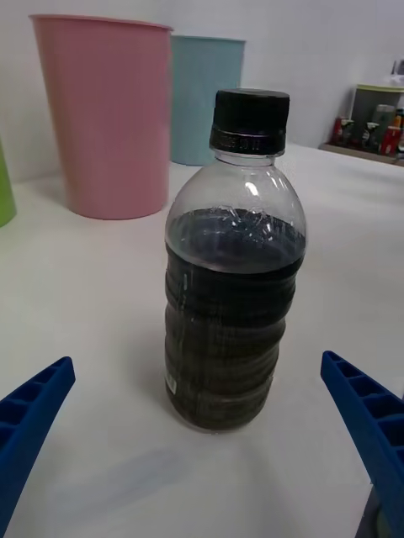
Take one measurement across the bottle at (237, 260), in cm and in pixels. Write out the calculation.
Real size: about 6.3 cm
Endpoints: (167, 260), (301, 261)
Size in the image = sqrt((301 - 167)^2 + (261 - 260)^2) = 134 px
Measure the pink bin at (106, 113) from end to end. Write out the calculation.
Real size: about 22.7 cm
Endpoints: (98, 218), (101, 18)
Size in the image = sqrt((101 - 98)^2 + (218 - 18)^2) = 200 px
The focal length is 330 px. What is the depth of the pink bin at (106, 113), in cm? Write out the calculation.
Depth = focal length * real size / size in the image = 330 * 22.7 / 200 = 37.5 cm
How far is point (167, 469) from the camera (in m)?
0.183
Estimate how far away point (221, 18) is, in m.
0.763
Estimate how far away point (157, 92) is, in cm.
40.0
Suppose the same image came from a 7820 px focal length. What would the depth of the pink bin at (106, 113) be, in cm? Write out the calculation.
Depth = focal length * real size / size in the image = 7820 * 22.7 / 200 = 887.6 cm
